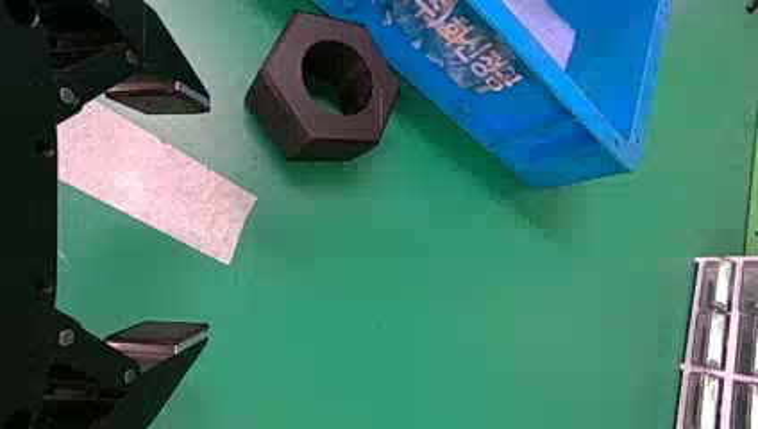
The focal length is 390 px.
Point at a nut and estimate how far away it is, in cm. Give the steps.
Pixel: (324, 50)
Edges: (297, 157), (351, 23)
Span in the image = √((351 − 297)² + (157 − 23)²) = 144 px
Actual span ≈ 9.7 cm
Depth = focal length × actual span / span in the image = 390 × 9.7 / 144 = 26.3 cm
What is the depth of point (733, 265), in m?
0.518
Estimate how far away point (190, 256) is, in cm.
23.9
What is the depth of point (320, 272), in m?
0.280
